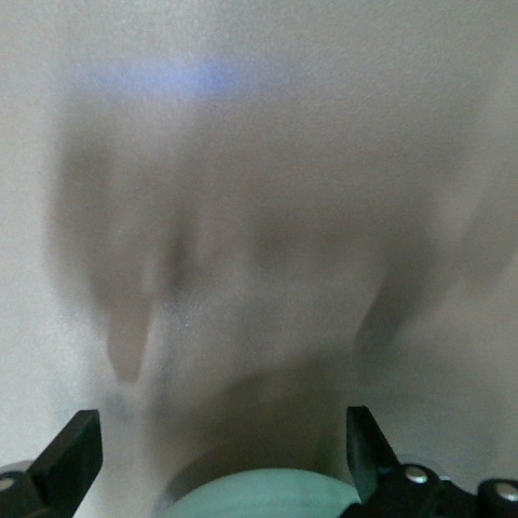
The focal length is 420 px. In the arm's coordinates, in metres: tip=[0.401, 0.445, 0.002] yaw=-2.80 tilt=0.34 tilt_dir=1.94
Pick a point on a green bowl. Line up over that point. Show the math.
Green bowl: at (261, 491)
Going straight down, the gripper lands at: (225, 406)
Error right in the image ≈ 0.013 m
Error up in the image ≈ -0.025 m
Image right, in the arm's axes = (cos(yaw), sin(yaw)) = (cos(-2.80), sin(-2.80)) = (-0.942, -0.335)
Image up, in the arm's axes = (-sin(yaw), cos(yaw)) = (0.335, -0.942)
Move = error right · image right + error up · image up = 0.013 · (-0.942, -0.335) + (-0.025) · (0.335, -0.942) = (-0.021, 0.019) m
Goal = tip + move = (0.401, 0.445) + (-0.021, 0.019) = (0.380, 0.464) m
Distance to move = √((-0.021)² + 0.019²) = 0.028 m
Already lined up (within 0.02 m)? 0.028 ≥ 0.02, so no
